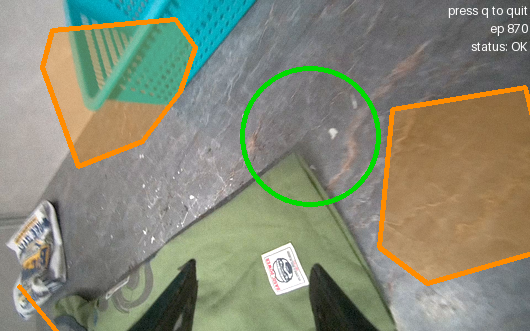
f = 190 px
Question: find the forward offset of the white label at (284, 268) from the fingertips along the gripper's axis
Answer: About 70 mm along the axis.

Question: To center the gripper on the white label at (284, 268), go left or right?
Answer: Should be right.

